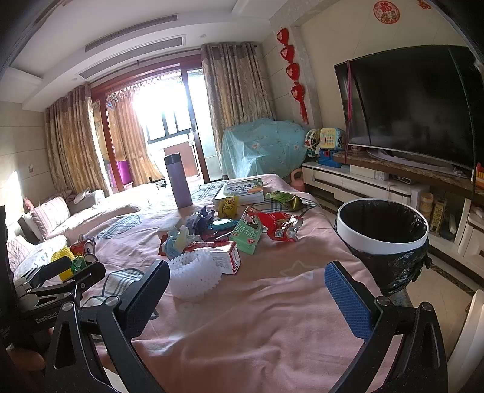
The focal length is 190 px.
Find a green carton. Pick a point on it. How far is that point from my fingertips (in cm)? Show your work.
Where the fingertips would meet: pixel (247, 259), depth: about 12.9 cm
Green carton: pixel (247, 231), depth: about 33.3 cm
Ahead = object depth - fingertip depth = 33.3 - 12.9 = 20.4 cm
Right of the fingertips: about 0.3 cm
Down from the fingertips: about 0.5 cm
Distance = sqrt(ahead^2 + right^2 + down^2) = sqrt(20.4^2 + 0.3^2 + 0.5^2) = 20.4 cm
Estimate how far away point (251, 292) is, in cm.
24.1
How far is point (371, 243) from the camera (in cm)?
23.2
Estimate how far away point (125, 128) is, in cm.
291.9
